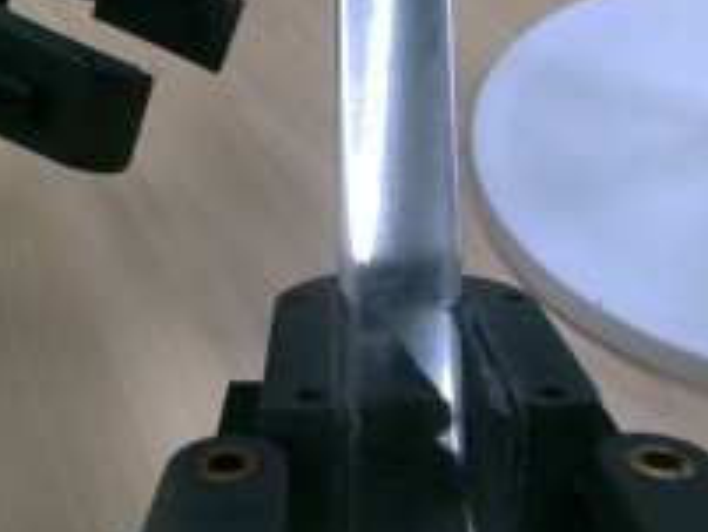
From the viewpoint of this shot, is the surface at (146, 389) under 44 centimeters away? yes
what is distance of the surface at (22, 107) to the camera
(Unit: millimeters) 162
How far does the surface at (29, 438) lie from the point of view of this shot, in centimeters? 22.5
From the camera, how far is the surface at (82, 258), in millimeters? 275
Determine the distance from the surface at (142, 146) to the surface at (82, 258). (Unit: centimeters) 6.3
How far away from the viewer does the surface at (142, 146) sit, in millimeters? 316
